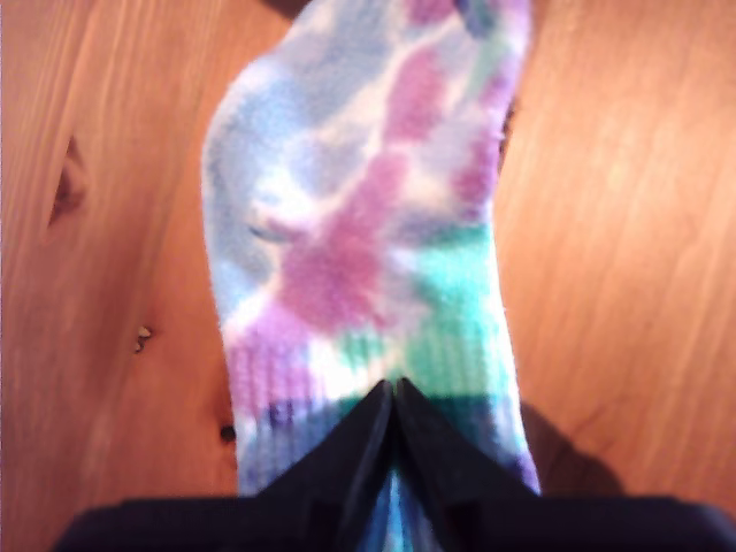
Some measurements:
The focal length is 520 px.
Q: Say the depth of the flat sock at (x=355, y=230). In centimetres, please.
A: ~12.4 centimetres
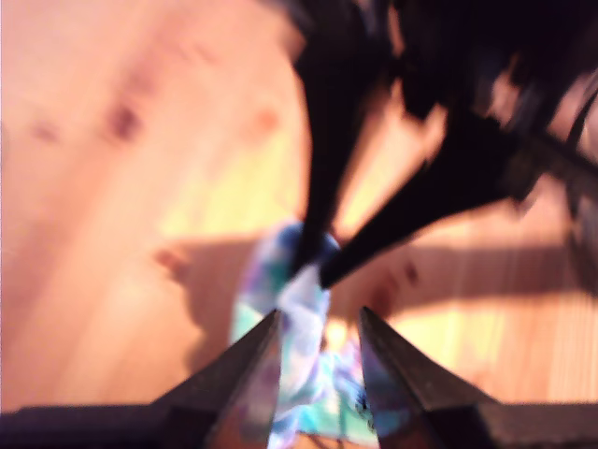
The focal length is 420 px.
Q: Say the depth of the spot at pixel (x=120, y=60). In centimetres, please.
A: ~43.9 centimetres
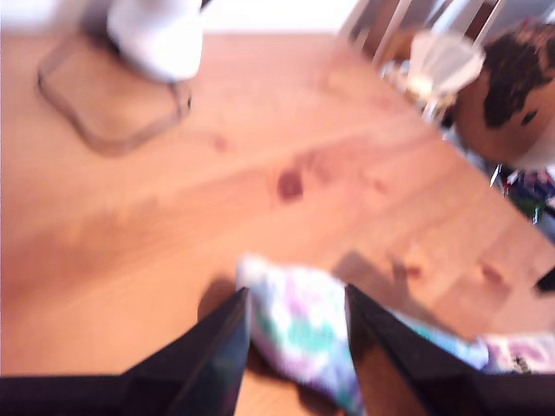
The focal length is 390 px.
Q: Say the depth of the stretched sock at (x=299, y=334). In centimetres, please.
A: ~21.9 centimetres
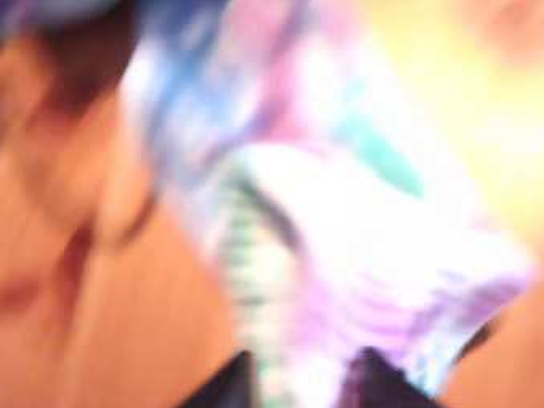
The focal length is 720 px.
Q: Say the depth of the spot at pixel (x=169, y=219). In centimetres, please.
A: ~24.1 centimetres
